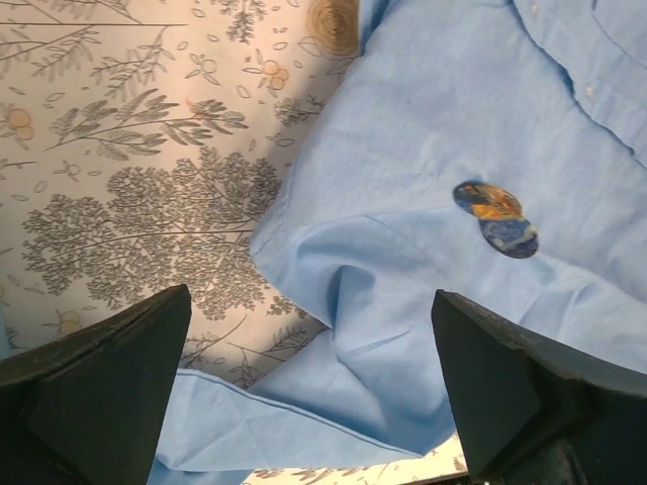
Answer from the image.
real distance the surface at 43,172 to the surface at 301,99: 154 millimeters
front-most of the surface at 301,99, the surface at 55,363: the surface at 55,363
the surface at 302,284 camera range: 266 millimeters
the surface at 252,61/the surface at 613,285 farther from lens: the surface at 613,285
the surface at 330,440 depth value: 258 millimeters
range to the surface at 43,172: 237 millimeters
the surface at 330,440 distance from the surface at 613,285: 271 millimeters
